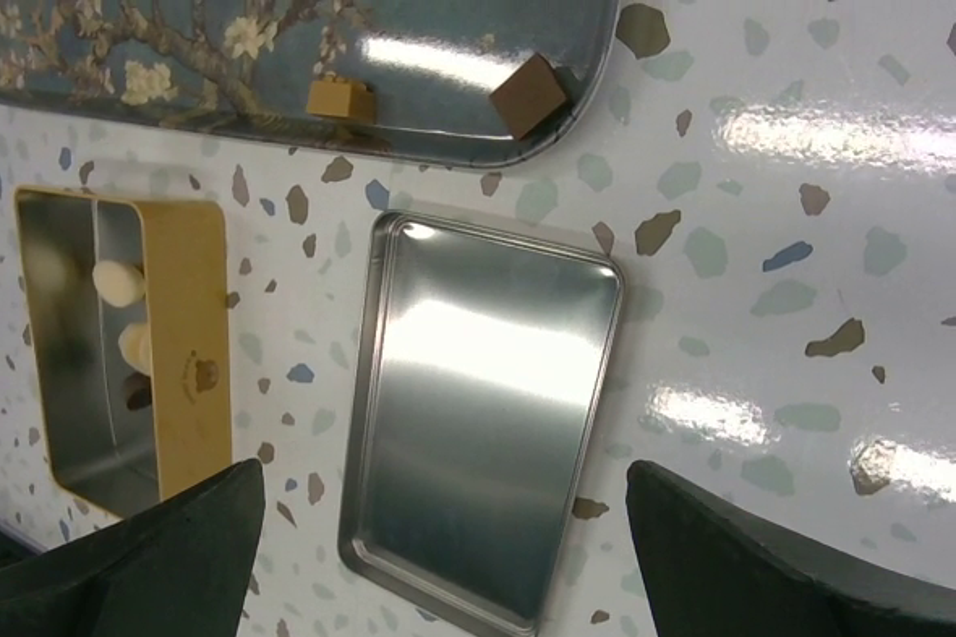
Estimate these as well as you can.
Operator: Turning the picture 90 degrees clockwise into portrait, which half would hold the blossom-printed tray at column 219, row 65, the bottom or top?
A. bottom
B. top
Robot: B
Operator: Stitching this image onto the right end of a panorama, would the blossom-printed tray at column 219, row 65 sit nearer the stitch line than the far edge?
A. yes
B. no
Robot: A
